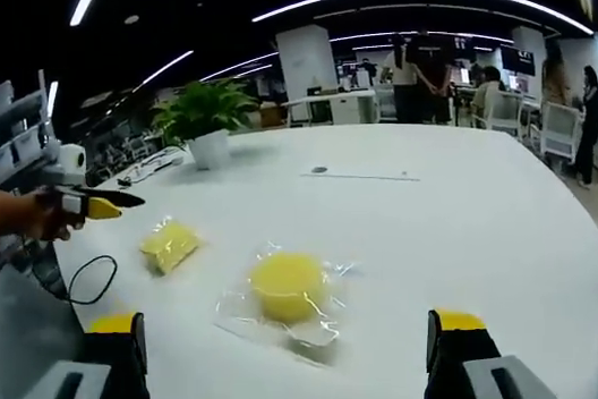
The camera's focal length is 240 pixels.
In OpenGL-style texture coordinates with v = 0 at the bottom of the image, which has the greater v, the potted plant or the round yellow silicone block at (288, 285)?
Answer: The potted plant
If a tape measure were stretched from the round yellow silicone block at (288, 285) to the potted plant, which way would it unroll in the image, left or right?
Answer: Left
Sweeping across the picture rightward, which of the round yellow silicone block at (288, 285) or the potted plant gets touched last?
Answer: The round yellow silicone block
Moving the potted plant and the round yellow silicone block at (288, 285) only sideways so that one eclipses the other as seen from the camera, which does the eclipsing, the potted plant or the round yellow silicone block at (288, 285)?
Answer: The round yellow silicone block
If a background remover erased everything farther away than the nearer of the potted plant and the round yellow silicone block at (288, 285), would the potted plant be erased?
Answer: Yes
